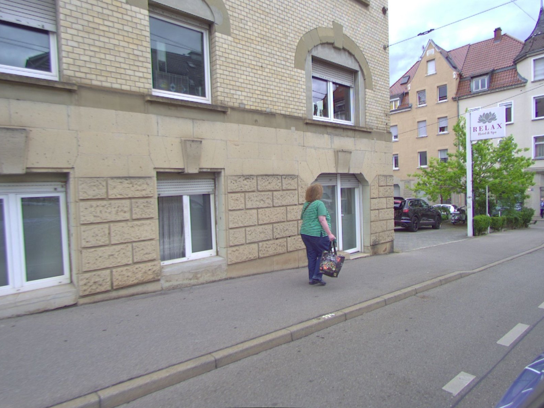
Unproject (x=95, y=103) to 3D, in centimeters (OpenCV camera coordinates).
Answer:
(-242, -133, 456)

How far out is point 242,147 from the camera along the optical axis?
6223mm

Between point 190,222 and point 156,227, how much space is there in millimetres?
787

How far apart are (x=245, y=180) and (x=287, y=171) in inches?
45.3

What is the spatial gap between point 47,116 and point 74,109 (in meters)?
0.34

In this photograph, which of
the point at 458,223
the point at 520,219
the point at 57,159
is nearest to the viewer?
the point at 57,159

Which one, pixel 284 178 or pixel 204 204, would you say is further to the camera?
pixel 284 178

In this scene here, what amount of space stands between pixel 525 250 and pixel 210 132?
10.7m

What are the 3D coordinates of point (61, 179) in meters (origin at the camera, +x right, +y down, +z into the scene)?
(-2.88, -0.32, 4.54)

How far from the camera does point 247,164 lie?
6321 mm

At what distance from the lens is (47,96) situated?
4.21 m

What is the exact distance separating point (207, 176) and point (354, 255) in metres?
4.57

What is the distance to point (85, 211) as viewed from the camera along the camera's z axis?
4481 mm

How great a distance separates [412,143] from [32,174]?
38.7m

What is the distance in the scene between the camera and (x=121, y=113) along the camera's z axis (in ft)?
15.8

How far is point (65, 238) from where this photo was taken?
4.63 m

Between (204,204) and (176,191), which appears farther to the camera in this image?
(204,204)

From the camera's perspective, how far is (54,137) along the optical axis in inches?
168

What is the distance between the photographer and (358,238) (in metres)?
9.31

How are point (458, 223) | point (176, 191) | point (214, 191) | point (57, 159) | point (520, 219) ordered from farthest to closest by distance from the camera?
1. point (458, 223)
2. point (520, 219)
3. point (214, 191)
4. point (176, 191)
5. point (57, 159)

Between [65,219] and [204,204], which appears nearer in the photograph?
[65,219]

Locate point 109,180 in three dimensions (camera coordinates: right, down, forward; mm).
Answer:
(-2268, -315, 4661)

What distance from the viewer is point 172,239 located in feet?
19.9
